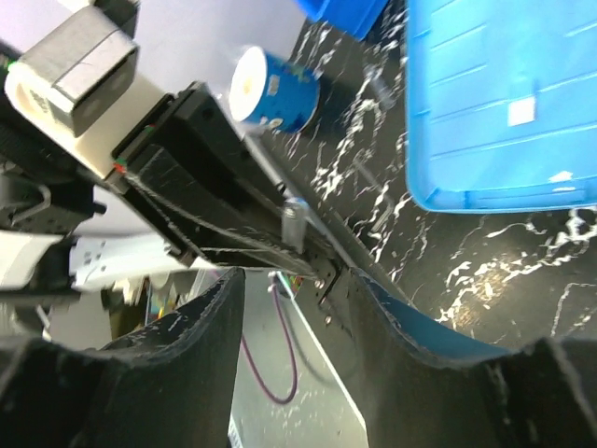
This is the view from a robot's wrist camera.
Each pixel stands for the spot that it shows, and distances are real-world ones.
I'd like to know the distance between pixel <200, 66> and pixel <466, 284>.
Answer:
That's roughly 0.56 metres.
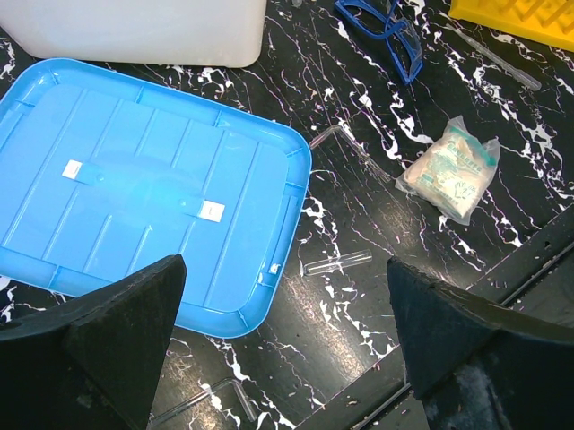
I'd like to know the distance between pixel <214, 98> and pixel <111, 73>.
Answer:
That's roughly 0.12 metres.
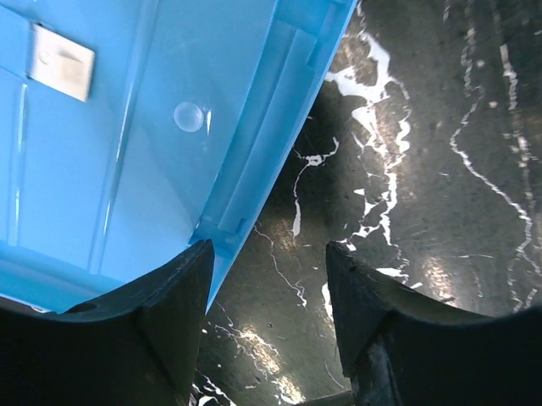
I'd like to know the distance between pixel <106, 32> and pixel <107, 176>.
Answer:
That's roughly 0.06 metres.
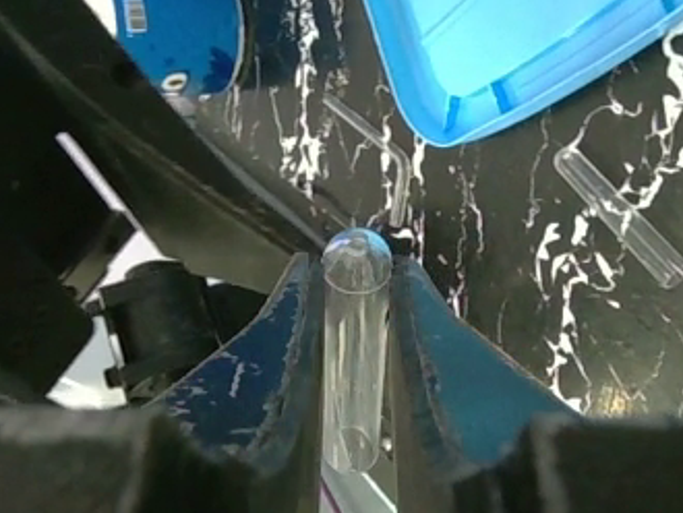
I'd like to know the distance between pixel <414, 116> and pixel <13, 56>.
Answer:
That's roughly 0.26 metres.
